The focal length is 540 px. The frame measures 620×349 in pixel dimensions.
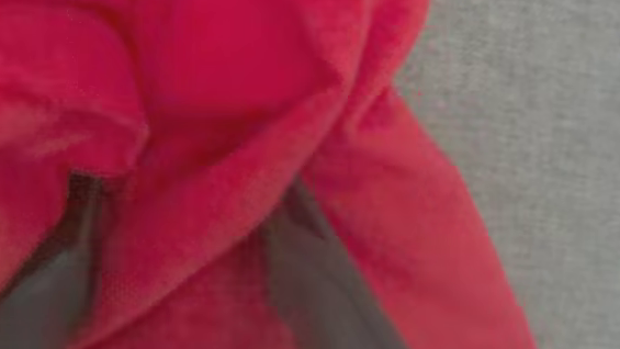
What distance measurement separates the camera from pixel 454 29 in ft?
0.337

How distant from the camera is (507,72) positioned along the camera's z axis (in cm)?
10.7

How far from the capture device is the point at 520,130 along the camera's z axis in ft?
0.358

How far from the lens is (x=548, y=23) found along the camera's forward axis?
0.107 meters

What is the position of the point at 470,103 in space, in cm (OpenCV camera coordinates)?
(2.9, -1.3, 10.6)

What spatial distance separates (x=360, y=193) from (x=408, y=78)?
0.075ft

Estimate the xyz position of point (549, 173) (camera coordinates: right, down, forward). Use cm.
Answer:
(4.5, 0.0, 11.2)

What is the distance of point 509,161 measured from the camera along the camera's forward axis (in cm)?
11.0

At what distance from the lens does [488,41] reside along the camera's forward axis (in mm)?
105

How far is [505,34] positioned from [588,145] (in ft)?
0.090

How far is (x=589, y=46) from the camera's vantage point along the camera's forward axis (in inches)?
4.31

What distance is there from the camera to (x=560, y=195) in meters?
0.114

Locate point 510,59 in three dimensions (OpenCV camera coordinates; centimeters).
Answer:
(3.7, -2.1, 10.6)

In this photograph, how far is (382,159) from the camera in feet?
0.327
